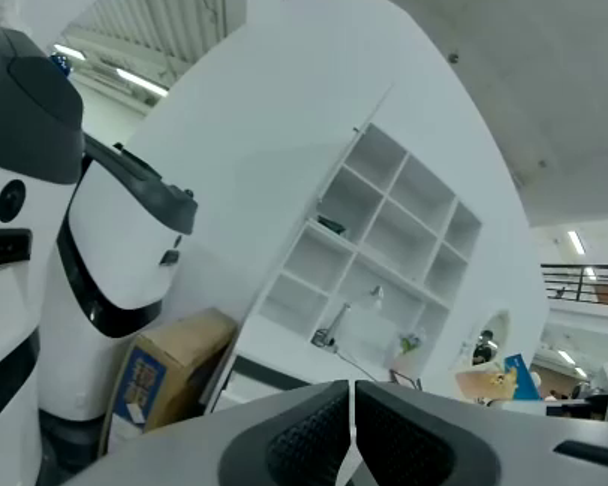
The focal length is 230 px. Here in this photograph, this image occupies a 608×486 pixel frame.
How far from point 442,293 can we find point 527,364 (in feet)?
5.92

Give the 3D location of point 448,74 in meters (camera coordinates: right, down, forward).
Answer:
(1.269, -1.660, 1.618)

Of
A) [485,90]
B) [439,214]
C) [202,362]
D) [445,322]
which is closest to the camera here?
[202,362]

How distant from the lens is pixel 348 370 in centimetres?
86.7

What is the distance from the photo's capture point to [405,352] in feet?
3.60

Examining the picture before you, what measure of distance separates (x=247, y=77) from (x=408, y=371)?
2068 millimetres

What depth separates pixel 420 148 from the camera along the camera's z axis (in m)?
1.45

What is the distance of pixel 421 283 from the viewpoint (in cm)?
108.6

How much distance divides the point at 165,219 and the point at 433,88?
2.13 metres

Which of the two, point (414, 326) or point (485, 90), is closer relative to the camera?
point (414, 326)

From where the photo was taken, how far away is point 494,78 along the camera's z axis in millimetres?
2844

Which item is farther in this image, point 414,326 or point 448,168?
point 448,168

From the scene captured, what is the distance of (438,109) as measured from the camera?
152.8 centimetres

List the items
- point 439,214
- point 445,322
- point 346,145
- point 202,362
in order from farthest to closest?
point 346,145
point 439,214
point 445,322
point 202,362

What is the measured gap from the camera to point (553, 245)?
3.63m

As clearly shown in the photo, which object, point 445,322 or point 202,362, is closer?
point 202,362

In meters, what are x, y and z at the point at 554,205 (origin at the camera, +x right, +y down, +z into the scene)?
(5.995, -1.128, 3.486)

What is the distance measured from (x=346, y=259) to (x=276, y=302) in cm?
44.5

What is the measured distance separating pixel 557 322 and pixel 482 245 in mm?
4124

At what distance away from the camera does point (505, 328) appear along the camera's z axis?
4.625ft

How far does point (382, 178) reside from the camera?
1.31 metres

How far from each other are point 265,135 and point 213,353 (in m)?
1.17

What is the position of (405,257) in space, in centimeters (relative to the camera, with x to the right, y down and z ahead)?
(63.3, 8.9, 132.6)
